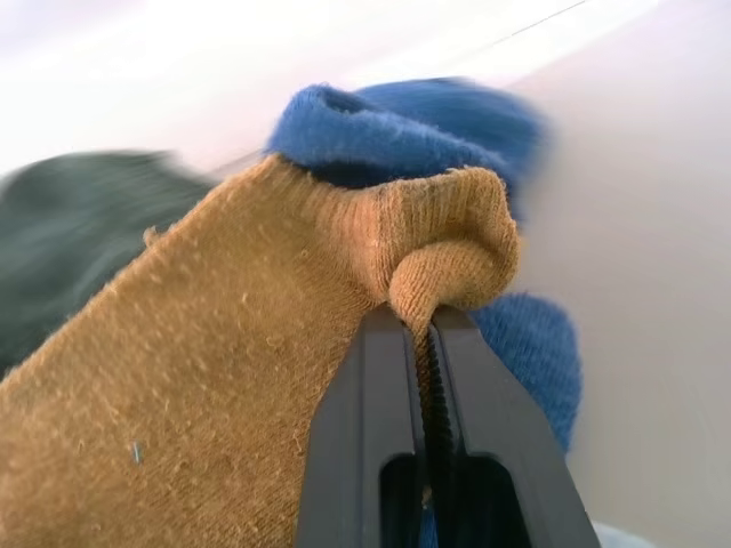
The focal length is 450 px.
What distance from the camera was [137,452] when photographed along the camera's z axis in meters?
0.084

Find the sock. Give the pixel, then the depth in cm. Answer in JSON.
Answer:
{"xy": [230, 376], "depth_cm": 9.0}

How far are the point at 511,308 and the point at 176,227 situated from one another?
0.075m

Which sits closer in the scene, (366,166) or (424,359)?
(424,359)

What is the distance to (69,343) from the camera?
89 millimetres

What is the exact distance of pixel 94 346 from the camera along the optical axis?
3.49 inches

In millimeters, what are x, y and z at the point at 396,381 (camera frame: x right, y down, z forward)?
(5, 16, 68)

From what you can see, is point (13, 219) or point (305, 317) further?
point (13, 219)

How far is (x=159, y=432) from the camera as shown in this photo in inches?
3.35

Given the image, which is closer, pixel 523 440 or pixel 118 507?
pixel 523 440

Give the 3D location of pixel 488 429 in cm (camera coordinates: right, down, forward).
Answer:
(1.7, 2.1, 6.1)

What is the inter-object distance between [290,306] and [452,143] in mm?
53

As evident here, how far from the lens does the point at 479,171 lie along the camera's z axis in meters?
0.092

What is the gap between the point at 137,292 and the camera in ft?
0.300

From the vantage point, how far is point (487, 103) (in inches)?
5.70

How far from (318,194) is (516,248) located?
4.6 centimetres

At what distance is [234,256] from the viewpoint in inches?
3.85

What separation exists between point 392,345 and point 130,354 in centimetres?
5.3
